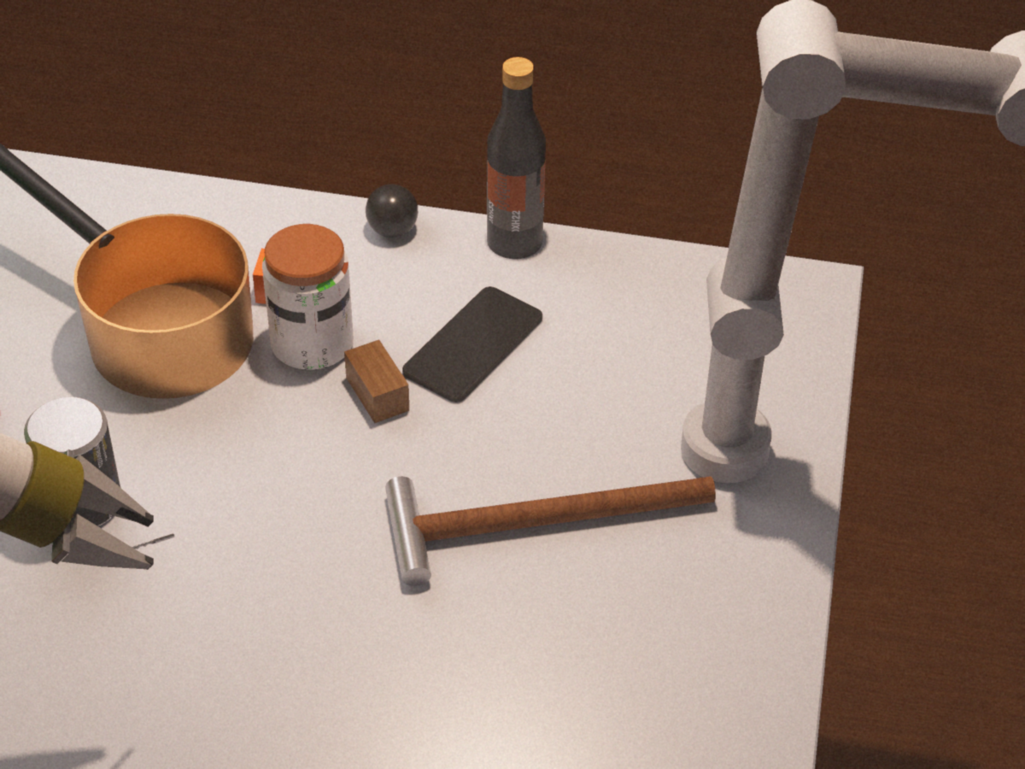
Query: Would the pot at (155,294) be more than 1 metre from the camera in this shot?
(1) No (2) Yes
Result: 2
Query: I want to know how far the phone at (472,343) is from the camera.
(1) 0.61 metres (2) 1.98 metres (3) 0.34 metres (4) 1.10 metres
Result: 2
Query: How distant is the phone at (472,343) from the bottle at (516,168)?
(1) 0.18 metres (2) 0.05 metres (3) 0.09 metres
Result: 1
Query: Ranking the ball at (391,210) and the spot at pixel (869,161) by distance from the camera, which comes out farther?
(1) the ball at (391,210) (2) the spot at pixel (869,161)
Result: 2
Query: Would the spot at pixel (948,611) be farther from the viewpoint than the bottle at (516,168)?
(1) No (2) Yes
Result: 2
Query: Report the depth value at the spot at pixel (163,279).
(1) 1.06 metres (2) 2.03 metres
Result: 2
